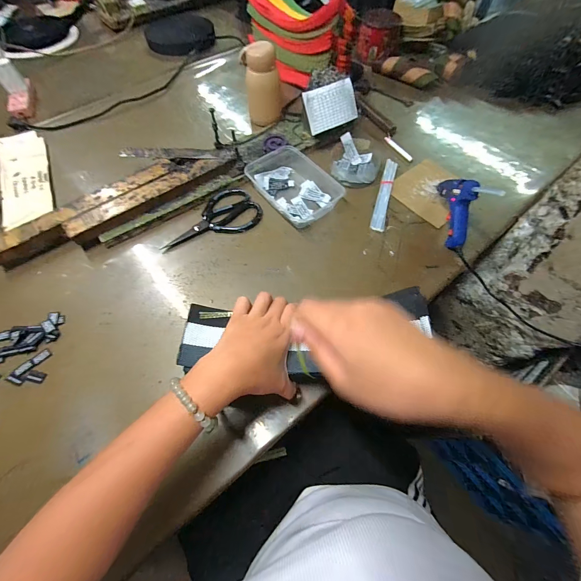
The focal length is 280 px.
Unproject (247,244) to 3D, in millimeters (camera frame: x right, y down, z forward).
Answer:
(-77, -82, 500)

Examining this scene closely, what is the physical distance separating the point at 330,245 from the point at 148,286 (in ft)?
1.02

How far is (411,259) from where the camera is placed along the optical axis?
1.575ft

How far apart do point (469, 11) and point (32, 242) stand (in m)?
1.24

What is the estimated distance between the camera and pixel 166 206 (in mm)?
508

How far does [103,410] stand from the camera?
0.38 m

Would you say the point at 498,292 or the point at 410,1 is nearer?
the point at 498,292

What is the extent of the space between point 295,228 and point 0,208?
559 mm

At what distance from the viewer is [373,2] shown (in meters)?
0.85

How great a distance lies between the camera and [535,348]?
0.55m

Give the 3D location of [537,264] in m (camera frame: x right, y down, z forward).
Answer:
(0.394, -0.042, 0.447)

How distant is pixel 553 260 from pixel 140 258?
65.7 centimetres

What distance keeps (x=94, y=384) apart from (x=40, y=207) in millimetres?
369

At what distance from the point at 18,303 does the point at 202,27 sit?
94.3 centimetres

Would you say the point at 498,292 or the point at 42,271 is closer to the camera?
the point at 42,271

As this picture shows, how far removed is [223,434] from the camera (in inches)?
13.97

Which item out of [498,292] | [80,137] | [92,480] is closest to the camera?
[92,480]

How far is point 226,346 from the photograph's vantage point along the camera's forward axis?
0.925 ft

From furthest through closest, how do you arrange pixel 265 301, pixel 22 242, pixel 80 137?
pixel 80 137 → pixel 22 242 → pixel 265 301

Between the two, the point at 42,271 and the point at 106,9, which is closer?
the point at 42,271

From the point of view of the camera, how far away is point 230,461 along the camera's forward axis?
0.35m

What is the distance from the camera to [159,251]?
1.603 ft

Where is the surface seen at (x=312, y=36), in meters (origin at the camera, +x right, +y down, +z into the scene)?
(0.048, -0.560, 0.620)
